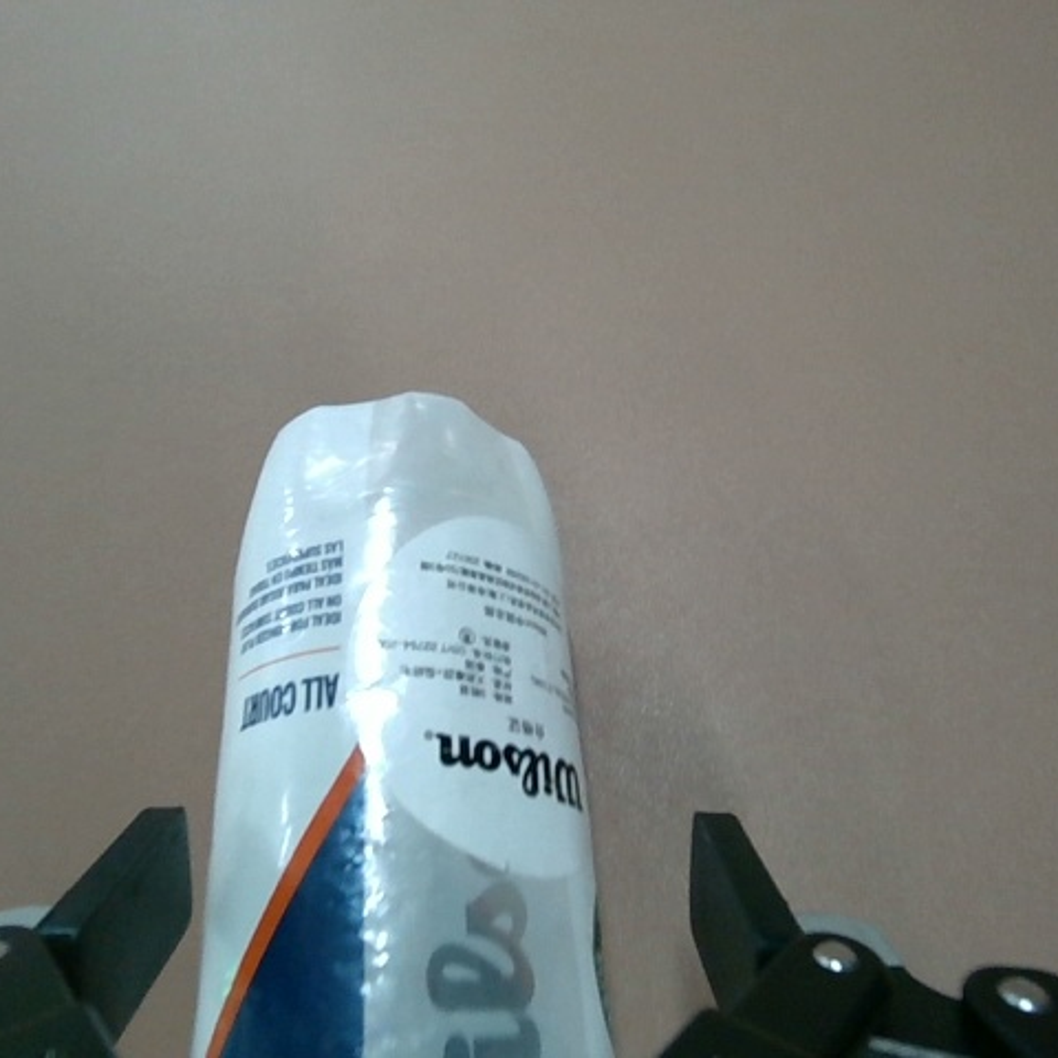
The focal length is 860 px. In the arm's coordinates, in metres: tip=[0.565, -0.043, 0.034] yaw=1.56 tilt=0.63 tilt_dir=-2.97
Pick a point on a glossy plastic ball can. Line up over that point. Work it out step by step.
Glossy plastic ball can: at (411, 752)
Where the gripper would land: (440, 861)
Offset right in the picture ~ 0.003 m
Offset up in the picture ~ 0.010 m
Picture right, in the arm's axes = (cos(yaw), sin(yaw)) = (cos(1.56), sin(1.56)) = (0.011, 1.000)
Picture up, in the arm's axes = (-sin(yaw), cos(yaw)) = (-1.000, 0.011)
Move = offset right * picture right + offset up * picture up = 0.003 * (0.011, 1.000) + 0.010 * (-1.000, 0.011) = (-0.010, 0.003) m
Goal = tip + move = (0.565, -0.043) + (-0.010, 0.003) = (0.555, -0.040) m
Distance to move = sqrt((-0.010)**2 + 0.003**2) = 0.010 m
Lined up already (within 0.02 m)? 0.010 < 0.02, so yes
